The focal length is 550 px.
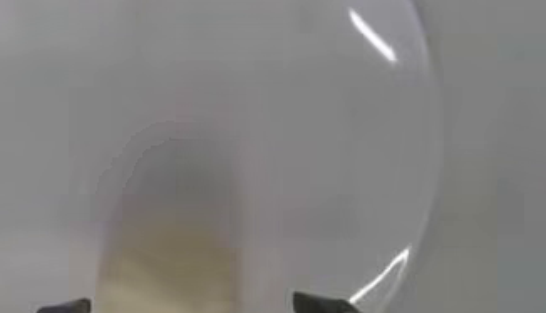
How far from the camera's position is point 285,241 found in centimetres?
33.4

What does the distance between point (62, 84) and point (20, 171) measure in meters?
0.05

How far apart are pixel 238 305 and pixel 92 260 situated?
0.09 meters

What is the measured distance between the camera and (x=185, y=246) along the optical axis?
1.024ft

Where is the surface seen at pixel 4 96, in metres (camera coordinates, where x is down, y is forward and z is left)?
(-0.033, 0.279, 0.143)

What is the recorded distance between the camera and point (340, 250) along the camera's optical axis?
0.34 m

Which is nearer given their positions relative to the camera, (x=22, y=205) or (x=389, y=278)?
(x=22, y=205)

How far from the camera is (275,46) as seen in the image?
0.33 meters

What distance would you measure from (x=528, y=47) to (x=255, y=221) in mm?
216

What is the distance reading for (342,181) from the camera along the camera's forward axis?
1.131 feet

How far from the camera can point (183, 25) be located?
31.3 cm

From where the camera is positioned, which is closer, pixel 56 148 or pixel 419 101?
pixel 56 148

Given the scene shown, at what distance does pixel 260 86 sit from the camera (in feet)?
1.08

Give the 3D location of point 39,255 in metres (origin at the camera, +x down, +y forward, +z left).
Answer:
(0.054, 0.285, 0.128)

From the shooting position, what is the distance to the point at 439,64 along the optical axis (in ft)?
1.22

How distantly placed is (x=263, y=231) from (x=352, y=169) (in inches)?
2.61

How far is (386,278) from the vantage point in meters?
0.35

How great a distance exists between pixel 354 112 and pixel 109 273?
17.3 cm

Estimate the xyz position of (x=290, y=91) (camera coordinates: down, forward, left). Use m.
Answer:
(-0.038, 0.335, -0.009)

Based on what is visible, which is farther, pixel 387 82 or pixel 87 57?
pixel 387 82

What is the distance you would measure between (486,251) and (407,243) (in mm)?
62
